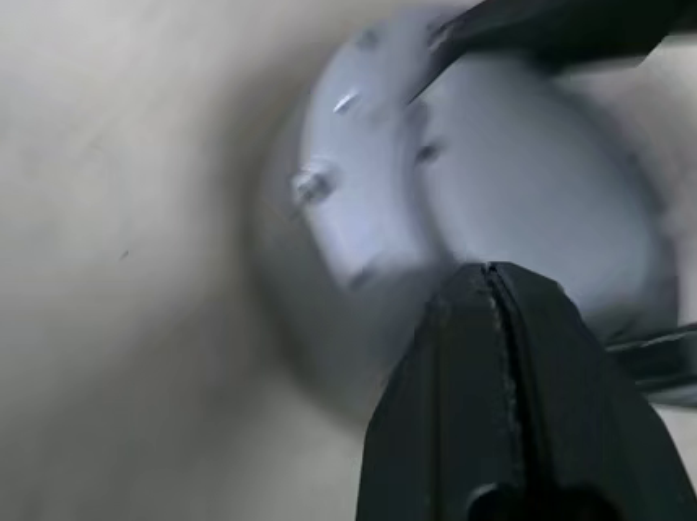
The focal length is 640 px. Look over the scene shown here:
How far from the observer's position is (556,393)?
6.3 cm

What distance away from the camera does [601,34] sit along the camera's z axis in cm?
12.6

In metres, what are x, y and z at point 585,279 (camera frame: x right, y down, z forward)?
(0.044, 0.004, 0.115)

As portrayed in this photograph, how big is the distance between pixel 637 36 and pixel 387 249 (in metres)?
0.073

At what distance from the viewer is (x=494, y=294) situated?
8.0 centimetres

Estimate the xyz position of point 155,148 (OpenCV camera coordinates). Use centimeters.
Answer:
(-3.5, -2.1, 12.0)

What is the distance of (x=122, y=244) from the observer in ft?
0.371

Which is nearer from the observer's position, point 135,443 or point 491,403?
point 491,403

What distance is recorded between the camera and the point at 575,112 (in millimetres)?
142

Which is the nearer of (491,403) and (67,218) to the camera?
(491,403)

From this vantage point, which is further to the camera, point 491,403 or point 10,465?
point 10,465

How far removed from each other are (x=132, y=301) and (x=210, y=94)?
0.143 feet

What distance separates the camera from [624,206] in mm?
126

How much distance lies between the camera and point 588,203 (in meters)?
0.127

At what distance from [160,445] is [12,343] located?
27 millimetres

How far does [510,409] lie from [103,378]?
69 mm

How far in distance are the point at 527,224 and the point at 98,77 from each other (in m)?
0.084

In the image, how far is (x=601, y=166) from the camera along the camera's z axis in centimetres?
14.0

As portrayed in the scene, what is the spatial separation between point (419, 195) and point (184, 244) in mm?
42

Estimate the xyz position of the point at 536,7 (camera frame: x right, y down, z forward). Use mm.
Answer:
(36, -49, 119)

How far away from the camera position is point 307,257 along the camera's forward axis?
0.352ft
